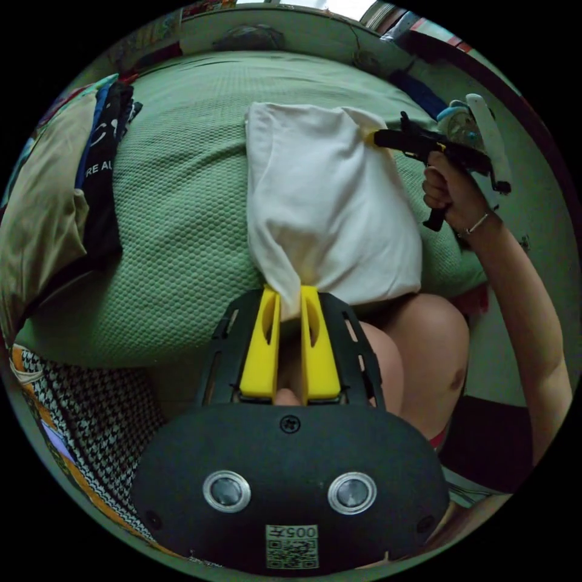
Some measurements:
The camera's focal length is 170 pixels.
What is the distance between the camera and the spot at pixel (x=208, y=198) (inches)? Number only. 7.4
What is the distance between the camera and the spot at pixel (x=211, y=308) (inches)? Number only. 7.7
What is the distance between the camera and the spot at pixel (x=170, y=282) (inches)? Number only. 7.2
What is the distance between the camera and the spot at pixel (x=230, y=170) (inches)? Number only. 7.7
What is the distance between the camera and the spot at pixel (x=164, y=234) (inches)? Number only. 6.9
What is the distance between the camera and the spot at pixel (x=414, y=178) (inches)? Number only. 10.9
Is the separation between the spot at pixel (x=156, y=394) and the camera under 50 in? Yes
